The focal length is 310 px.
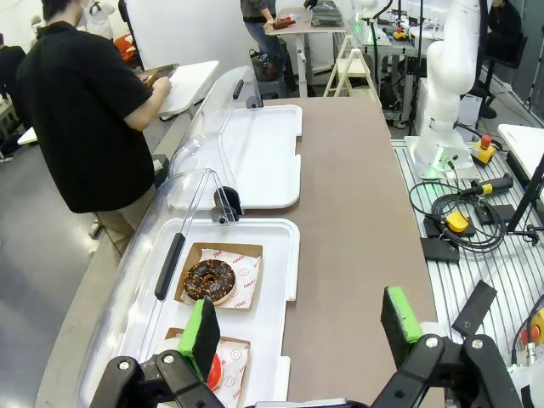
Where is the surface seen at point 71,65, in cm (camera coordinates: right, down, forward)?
(-49.3, -35.2, 58.6)

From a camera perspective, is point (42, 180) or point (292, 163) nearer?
point (292, 163)

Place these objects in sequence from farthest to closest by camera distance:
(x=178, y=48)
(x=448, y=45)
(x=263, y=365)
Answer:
(x=178, y=48), (x=448, y=45), (x=263, y=365)

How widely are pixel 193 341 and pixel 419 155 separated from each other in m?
1.00

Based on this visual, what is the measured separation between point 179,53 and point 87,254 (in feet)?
5.49

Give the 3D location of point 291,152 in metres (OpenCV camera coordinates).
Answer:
(0.052, -0.148, 0.801)

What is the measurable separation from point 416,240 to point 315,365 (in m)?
0.32

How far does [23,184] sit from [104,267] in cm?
198.0

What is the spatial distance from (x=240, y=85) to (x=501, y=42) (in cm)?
244.5

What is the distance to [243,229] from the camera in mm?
619

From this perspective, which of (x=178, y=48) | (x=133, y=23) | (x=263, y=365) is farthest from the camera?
(x=178, y=48)

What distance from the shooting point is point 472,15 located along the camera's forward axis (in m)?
0.54

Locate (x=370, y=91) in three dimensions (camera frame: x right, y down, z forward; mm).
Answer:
(682, -811, 1949)

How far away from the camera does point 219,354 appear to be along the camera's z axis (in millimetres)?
447

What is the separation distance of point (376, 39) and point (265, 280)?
2.02 m

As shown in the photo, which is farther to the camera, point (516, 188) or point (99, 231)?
point (99, 231)

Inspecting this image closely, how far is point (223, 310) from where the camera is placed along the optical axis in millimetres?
508

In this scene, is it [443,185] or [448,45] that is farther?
[443,185]

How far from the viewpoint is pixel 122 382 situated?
3.47 inches

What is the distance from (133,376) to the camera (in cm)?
9.3

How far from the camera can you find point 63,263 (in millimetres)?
1761

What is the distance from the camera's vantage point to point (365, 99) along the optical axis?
1.00m

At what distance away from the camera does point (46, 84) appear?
580mm
